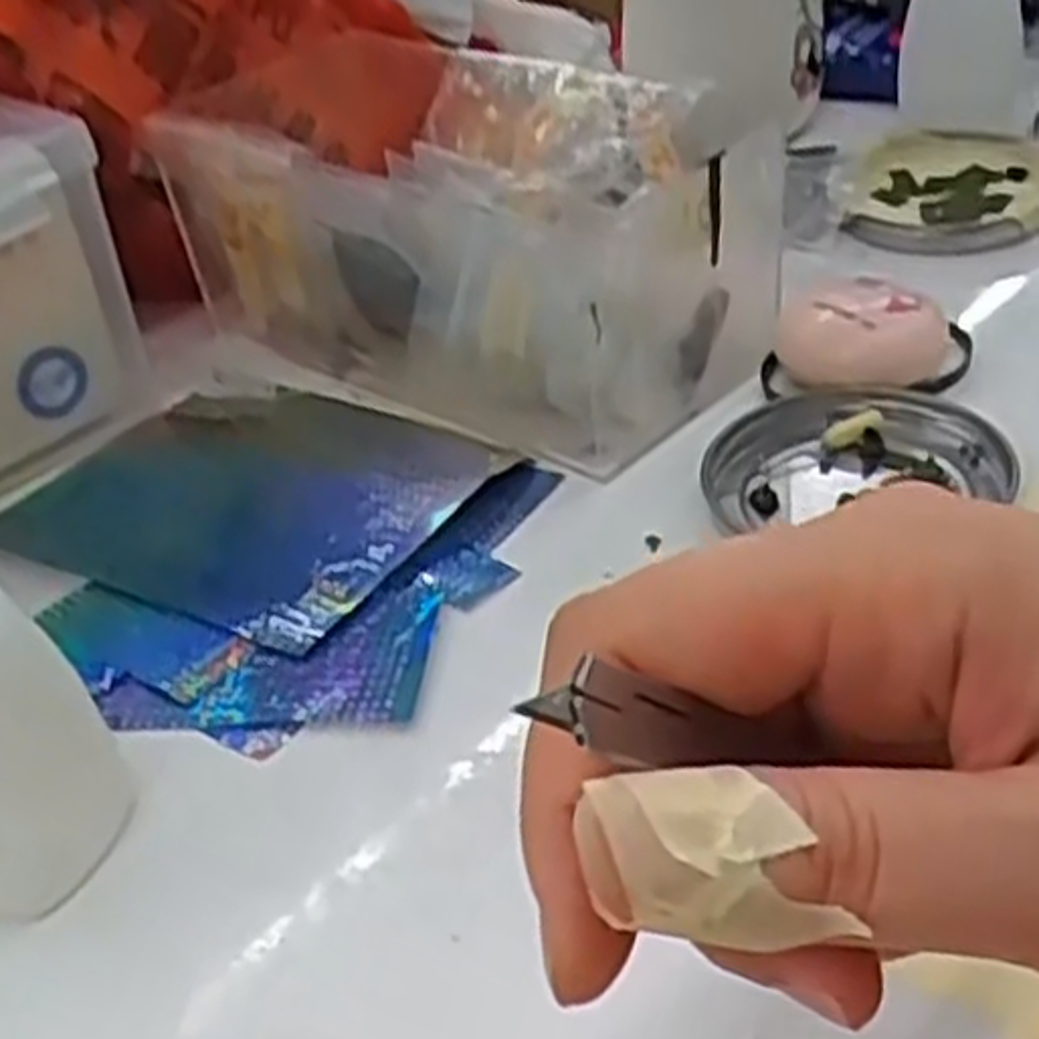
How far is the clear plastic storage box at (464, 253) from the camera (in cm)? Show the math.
Endpoints: (142, 145), (782, 253)
Real size ≈ 19.5 cm
Size in the image = √((782 - 142)² + (253 - 145)²) = 649 px
Focal length ≈ 1430 px
Depth = focal length · real size / size in the image = 1430 · 19.5 / 649 = 43.0 cm
